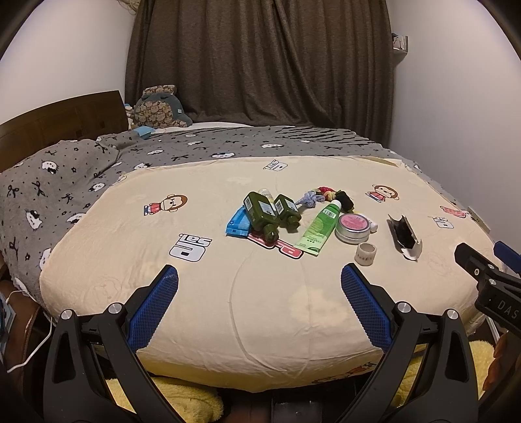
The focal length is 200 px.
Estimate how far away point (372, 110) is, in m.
1.527
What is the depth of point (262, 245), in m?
0.340
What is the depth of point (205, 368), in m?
0.200
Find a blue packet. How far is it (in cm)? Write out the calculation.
Pixel: (237, 223)
Opposite edges: (230, 219), (250, 223)
Size in the image = √((250 − 230)² + (223 − 219)²) = 20 px
Physical size ≈ 3.8 cm
Distance = focal length × physical size ÷ size in the image = 200 × 3.8 ÷ 20 = 38.0 cm
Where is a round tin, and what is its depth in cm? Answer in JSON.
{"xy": [353, 226], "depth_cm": 33.8}
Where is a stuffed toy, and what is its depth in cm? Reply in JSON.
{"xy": [160, 109], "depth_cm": 141.4}
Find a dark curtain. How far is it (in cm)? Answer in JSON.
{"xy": [260, 59], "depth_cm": 131.0}
